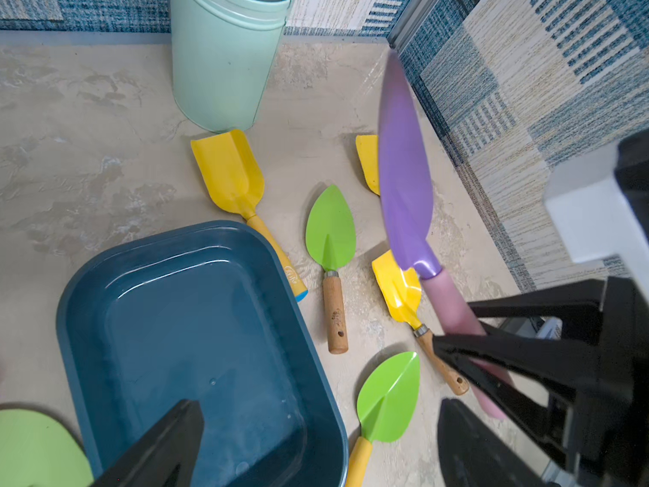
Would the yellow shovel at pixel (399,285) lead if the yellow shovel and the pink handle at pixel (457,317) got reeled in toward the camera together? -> No.
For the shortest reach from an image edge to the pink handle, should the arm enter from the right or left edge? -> Right.
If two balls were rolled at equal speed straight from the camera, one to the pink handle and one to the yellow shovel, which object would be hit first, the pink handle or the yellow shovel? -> The pink handle.
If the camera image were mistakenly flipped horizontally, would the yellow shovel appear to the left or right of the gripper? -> Left.
